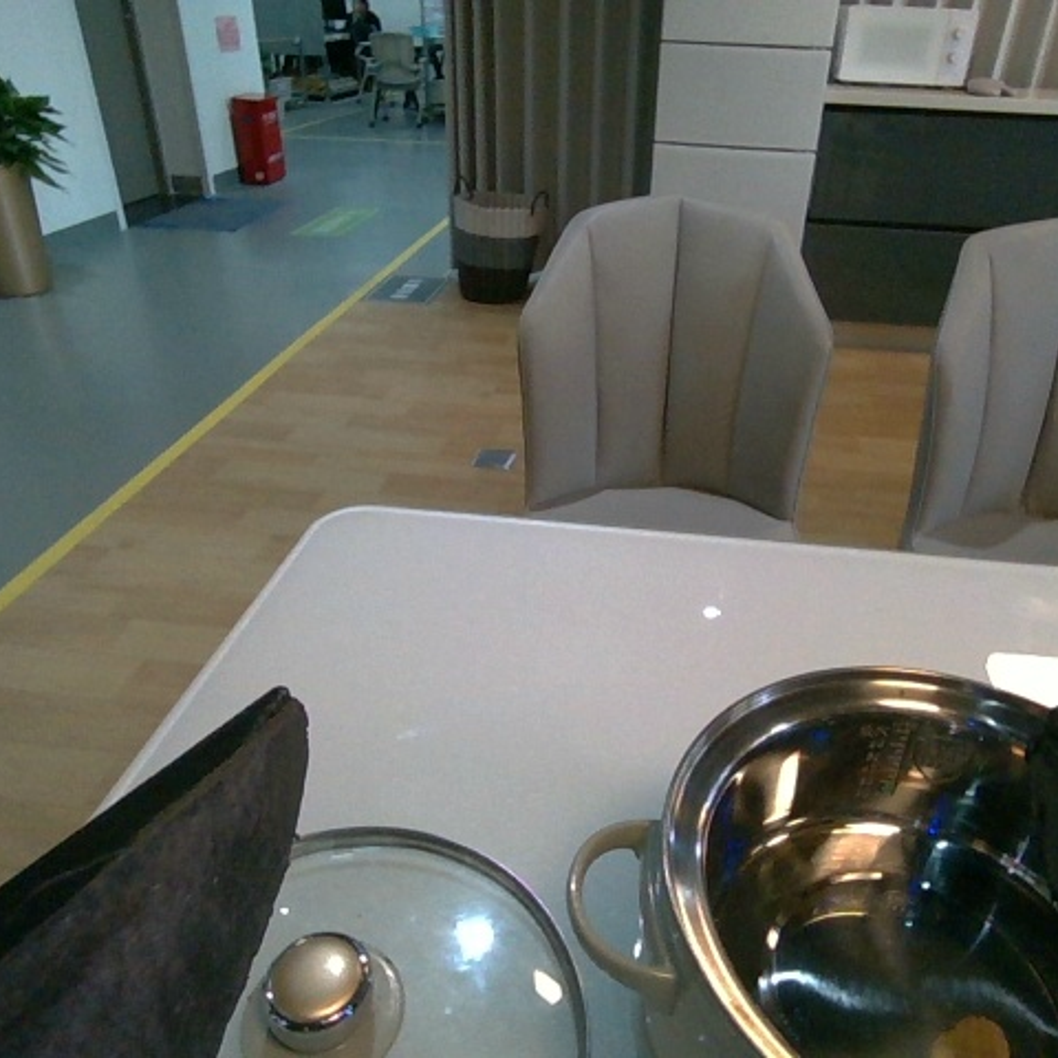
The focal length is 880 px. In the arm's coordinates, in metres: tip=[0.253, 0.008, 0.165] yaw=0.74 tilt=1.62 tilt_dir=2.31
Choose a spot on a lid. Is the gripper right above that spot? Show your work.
Lid: pixel (397, 970)
Where the gripper would land: below the image
Offset right in the image ≈ -0.090 m
Offset up in the image ≈ 0.212 m
Image right, in the arm's axes = (cos(yaw), sin(yaw)) = (cos(0.74), sin(0.74)) = (0.738, 0.674)
Image up, in the arm's axes = (-sin(yaw), cos(yaw)) = (-0.674, 0.738)
Move = offset right · image right + offset up · image up = -0.090 · (0.738, 0.674) + 0.212 · (-0.674, 0.738) = (-0.209, 0.096) m
Goal = tip + move = (0.253, 0.008) + (-0.209, 0.096) = (0.044, 0.104) m
Length of the move = √((-0.209)² + 0.096²) = 0.230 m
Lined up (within 0.02 m)? 0.230 ≥ 0.02, so no
